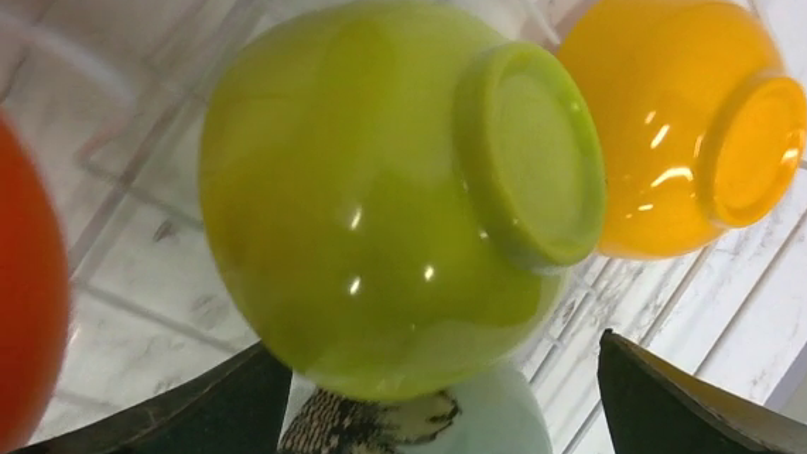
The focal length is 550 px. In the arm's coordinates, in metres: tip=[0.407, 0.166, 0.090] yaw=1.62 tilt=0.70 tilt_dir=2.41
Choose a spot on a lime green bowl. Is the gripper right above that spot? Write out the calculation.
Lime green bowl: pixel (400, 178)
Spot straight below the gripper: (341, 260)
Error right in the image ≈ -0.020 m, after correcting for the viewing angle (in raw pixels, the point is right of the landing spot)
Error up in the image ≈ 0.052 m
Image right, in the arm's axes = (cos(yaw), sin(yaw)) = (cos(1.62), sin(1.62)) = (-0.049, 0.999)
Image up, in the arm's axes = (-sin(yaw), cos(yaw)) = (-0.999, -0.049)
Move = error right × image right + error up × image up = -0.020 × (-0.049, 0.999) + 0.052 × (-0.999, -0.049) = (-0.051, -0.023) m
New position = tip + move = (0.407, 0.166) + (-0.051, -0.023) = (0.356, 0.143) m
Distance to move = √((-0.051)² + (-0.023)²) = 0.056 m
Lined up (within 0.02 m)? 0.056 ≥ 0.02, so no
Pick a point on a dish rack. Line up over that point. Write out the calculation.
Dish rack: pixel (115, 57)
Spot straight below the gripper: (341, 260)
Error right in the image ≈ -0.060 m
Error up in the image ≈ 0.073 m
Image right, in the arm's axes = (cos(yaw), sin(yaw)) = (cos(1.62), sin(1.62)) = (-0.049, 0.999)
Image up, in the arm's axes = (-sin(yaw), cos(yaw)) = (-0.999, -0.049)
Move = error right × image right + error up × image up = -0.060 × (-0.049, 0.999) + 0.073 × (-0.999, -0.049) = (-0.070, -0.064) m
New position = tip + move = (0.407, 0.166) + (-0.070, -0.064) = (0.337, 0.102) m
Distance to move = √((-0.070)² + (-0.064)²) = 0.095 m
Lined up to begin with (within 0.02 m)? 0.095 ≥ 0.02, so no
